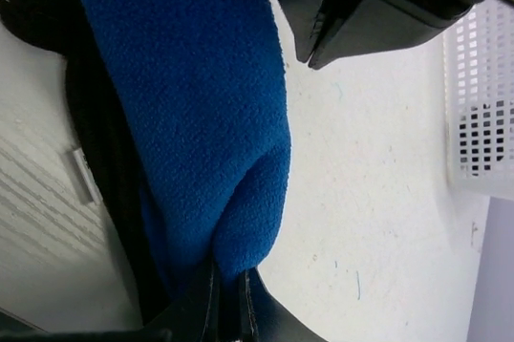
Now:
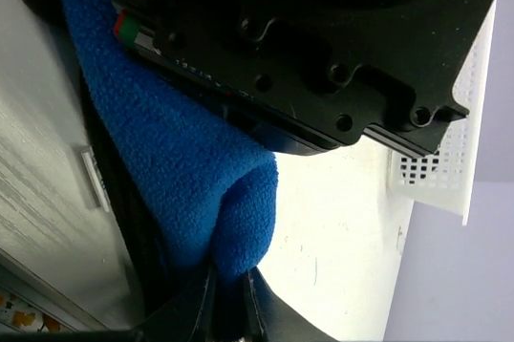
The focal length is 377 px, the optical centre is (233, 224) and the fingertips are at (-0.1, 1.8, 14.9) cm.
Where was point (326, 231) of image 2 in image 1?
[367, 242]
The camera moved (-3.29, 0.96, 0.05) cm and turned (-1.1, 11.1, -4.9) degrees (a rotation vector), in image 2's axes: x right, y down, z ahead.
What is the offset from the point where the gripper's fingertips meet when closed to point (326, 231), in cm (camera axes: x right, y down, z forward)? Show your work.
Match in image 1: (367, 242)
Lens distortion: small
Corrected for the turn = (367, 242) rotated by (1.1, -11.1, 4.9) degrees = (288, 242)
Parallax in x = 288 - 326 = -38 px
Pixels from centre = 288 - 233 = 55 px
Depth = (focal length * move right - pixels from centre * move ahead) / parallax = (377 * (-3.29) - 55 * 0.05) / (-38) = (-1240.33 - 2.75) / (-38) = -1243.08 / (-38) = 32.7 cm
Right of the camera = (x - centre x) * depth / focal length = (326 - 233) * 32.7 / 377 = 8.1 cm
Down from the camera = (y - centre y) * depth / focal length = (231 - 224) * 32.7 / 377 = 0.6 cm
Offset = (right, down, depth) - fingertips = (8.1, 0.6, 32.7) - (-0.1, 1.8, 14.9) = (8.2, -1.2, 17.8) cm
Between the fingers? no
